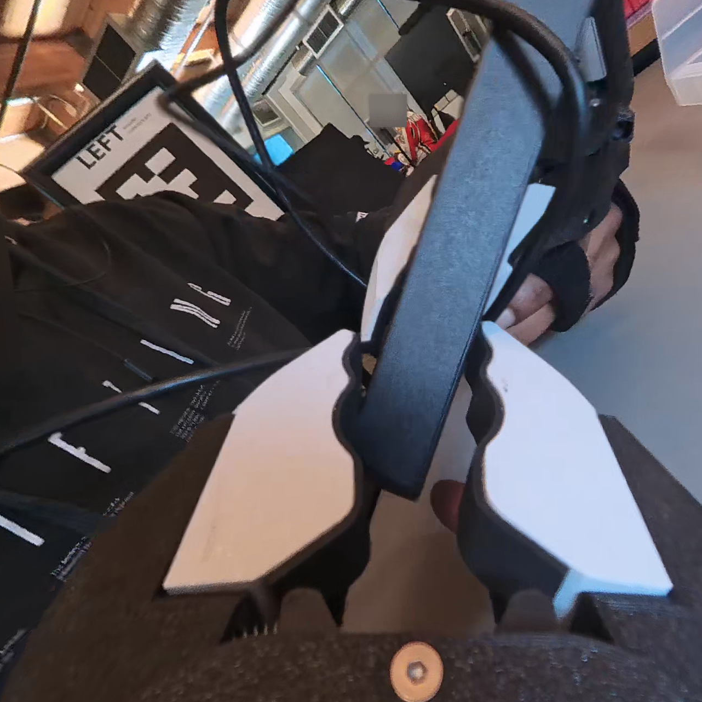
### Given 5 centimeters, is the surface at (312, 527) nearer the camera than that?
No

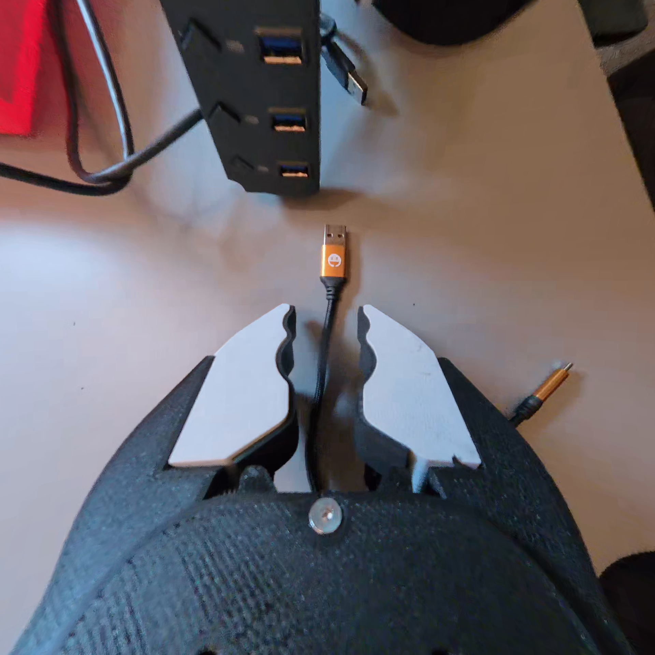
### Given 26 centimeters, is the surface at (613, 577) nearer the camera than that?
Yes

